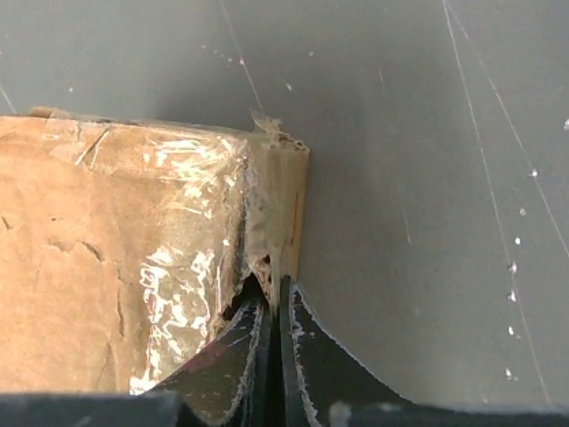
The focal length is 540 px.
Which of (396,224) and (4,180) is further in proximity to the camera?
(396,224)

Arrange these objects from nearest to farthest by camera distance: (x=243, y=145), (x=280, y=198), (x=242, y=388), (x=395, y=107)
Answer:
(x=242, y=388) → (x=243, y=145) → (x=280, y=198) → (x=395, y=107)

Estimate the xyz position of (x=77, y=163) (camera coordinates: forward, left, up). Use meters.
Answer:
(0.126, 0.049, 0.012)

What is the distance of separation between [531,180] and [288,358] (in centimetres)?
10.2

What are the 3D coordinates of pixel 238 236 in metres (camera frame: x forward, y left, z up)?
(0.119, 0.010, -0.005)

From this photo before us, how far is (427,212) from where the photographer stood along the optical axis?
0.555 ft

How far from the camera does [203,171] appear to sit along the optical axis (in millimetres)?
120

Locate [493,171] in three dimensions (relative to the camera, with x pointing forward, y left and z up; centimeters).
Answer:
(16.0, -6.3, 1.3)

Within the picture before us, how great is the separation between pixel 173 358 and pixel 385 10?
12.2 centimetres

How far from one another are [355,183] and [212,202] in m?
0.07

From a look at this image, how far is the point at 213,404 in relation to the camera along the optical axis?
0.234ft

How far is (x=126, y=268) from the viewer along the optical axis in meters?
0.12

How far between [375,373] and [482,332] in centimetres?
3.9

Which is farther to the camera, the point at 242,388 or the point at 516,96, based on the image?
the point at 516,96

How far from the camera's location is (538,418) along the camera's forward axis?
0.03m

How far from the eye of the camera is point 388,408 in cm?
3.4

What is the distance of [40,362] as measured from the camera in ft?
0.43

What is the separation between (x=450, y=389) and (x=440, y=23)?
115mm

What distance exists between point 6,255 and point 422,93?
0.13 metres

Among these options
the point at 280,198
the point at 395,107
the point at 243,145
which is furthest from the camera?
the point at 395,107

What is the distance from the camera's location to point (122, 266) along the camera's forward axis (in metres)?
0.12

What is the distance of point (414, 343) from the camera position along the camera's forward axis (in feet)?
0.57

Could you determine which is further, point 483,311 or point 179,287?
point 483,311
